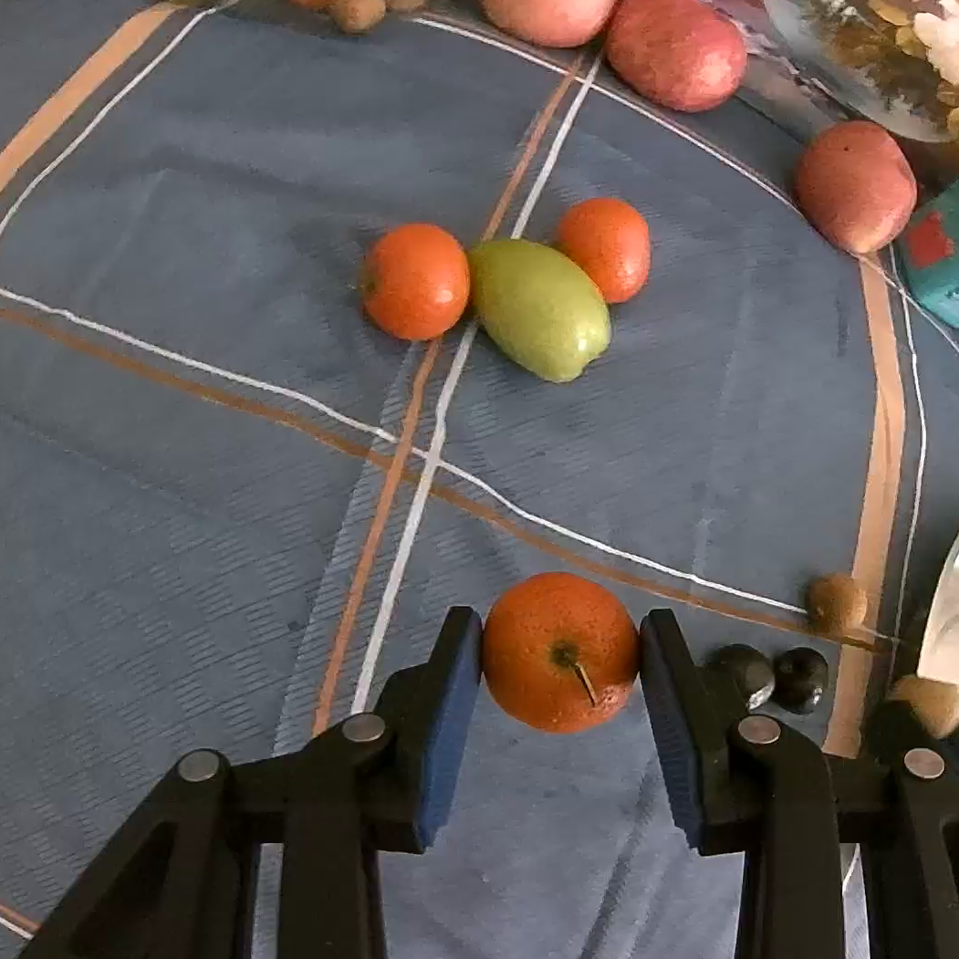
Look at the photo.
Query: A robot ignoring depth compares the image sizes of the orange at (x=562, y=658) and the oblong green fruit at (x=536, y=303). Would it overestimate or underestimate the true size of the orange at (x=562, y=658) relative to the oblong green fruit at (x=536, y=303)?
Result: Overestimate.
Query: Which of the orange at (x=562, y=658) or the oblong green fruit at (x=536, y=303) could a straight wire from the camera reach using the shorter length?
Result: The orange.
